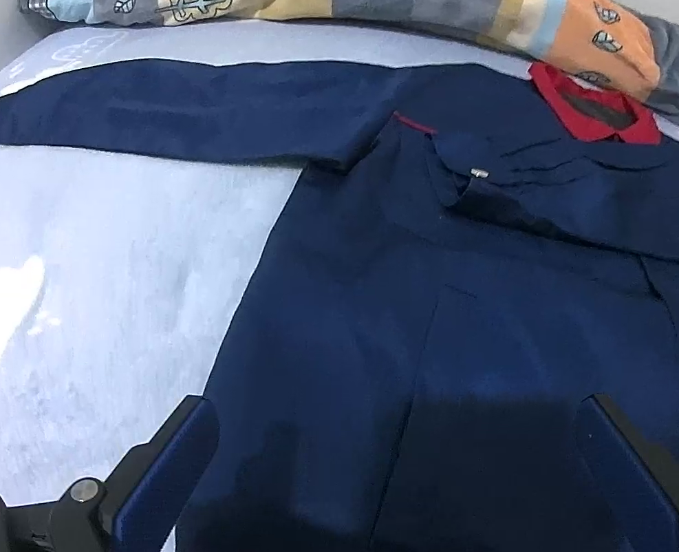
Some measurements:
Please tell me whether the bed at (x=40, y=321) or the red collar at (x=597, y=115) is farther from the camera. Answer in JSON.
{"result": "red collar"}

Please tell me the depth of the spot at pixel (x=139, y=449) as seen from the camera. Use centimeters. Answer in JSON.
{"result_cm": 8.3}

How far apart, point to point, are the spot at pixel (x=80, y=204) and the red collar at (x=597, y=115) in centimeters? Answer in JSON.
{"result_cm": 50.0}

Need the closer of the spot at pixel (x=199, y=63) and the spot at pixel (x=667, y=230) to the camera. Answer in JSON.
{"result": "spot at pixel (x=667, y=230)"}

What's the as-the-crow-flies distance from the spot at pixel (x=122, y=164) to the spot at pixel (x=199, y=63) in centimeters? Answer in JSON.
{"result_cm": 19.5}

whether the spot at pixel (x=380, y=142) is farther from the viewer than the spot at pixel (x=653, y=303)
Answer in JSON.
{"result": true}

